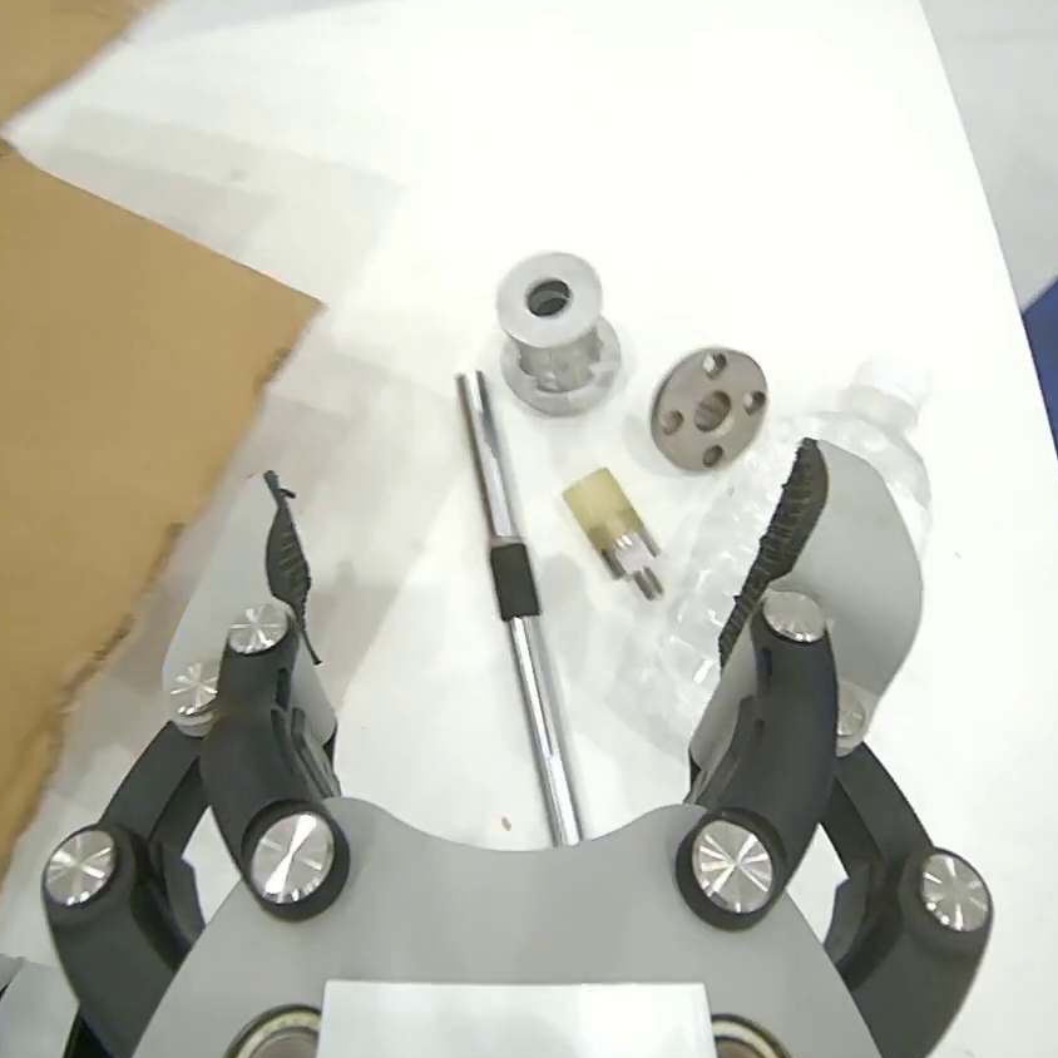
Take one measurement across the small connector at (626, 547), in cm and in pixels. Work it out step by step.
Actual size ≈ 6.2 cm
Opposite edges: (582, 477), (658, 598)
Apparent size = √((658 − 582)² + (598 − 477)²) = 143 px
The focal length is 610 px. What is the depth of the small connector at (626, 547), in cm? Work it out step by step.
Depth = focal length × actual size ÷ apparent size = 610 × 6.2 ÷ 143 = 26.4 cm
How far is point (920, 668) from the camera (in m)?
0.243
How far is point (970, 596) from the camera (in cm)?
24.8
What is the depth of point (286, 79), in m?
0.410
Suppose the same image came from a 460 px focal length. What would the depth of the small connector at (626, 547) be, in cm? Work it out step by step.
Depth = focal length × actual size ÷ apparent size = 460 × 6.2 ÷ 143 = 19.9 cm
